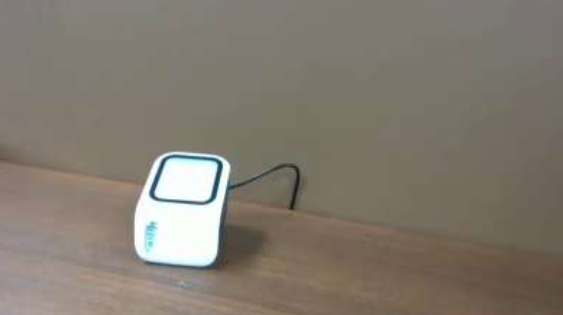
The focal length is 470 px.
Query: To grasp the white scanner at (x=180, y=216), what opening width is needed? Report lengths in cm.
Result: Around 9.2 cm, I'd say.
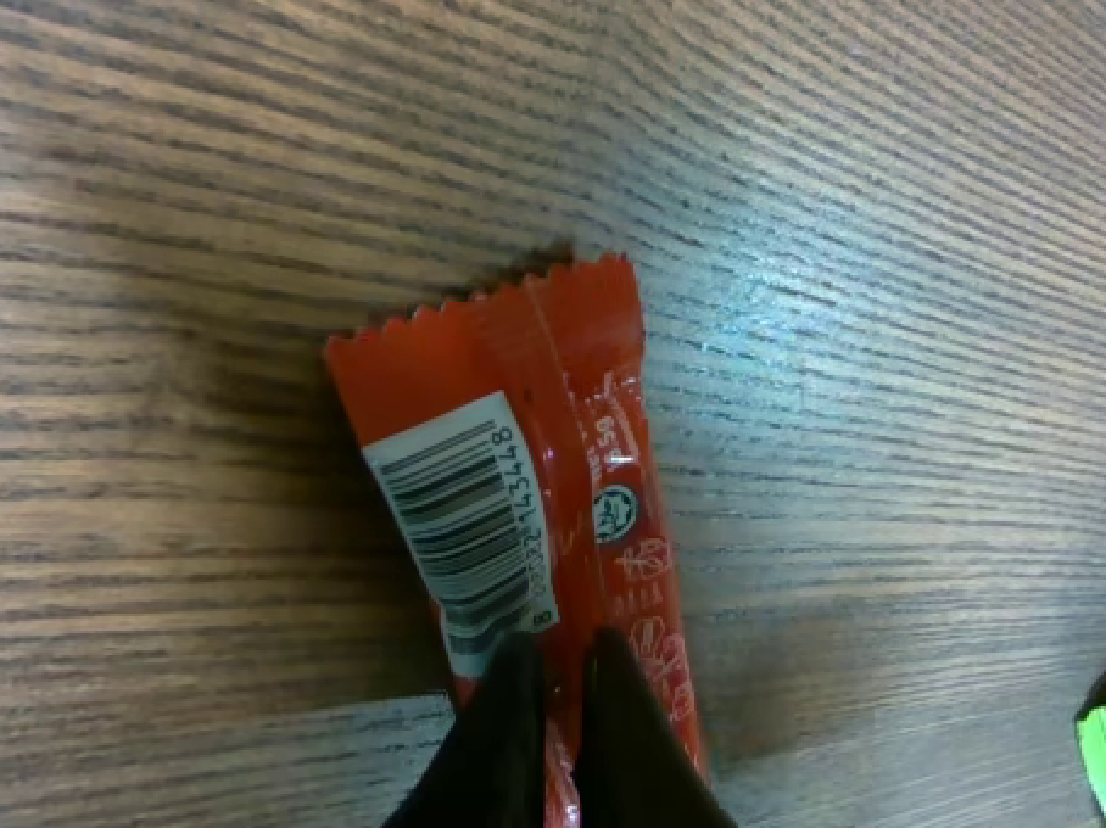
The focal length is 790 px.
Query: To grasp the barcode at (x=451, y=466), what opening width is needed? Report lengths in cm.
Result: Around 1.5 cm, I'd say.
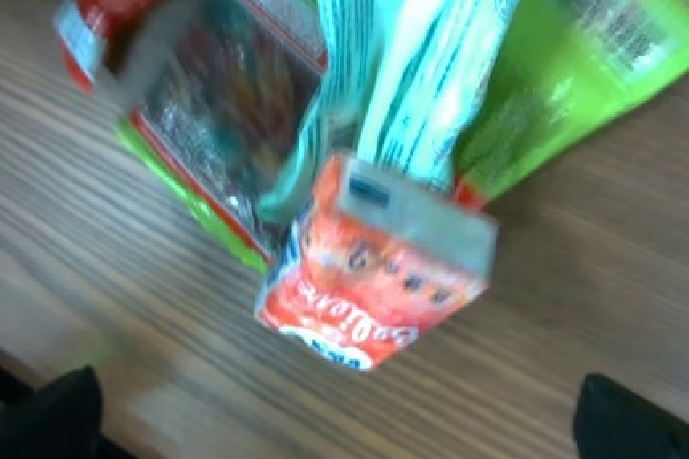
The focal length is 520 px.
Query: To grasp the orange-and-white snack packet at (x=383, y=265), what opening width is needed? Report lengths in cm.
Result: Around 4.9 cm, I'd say.
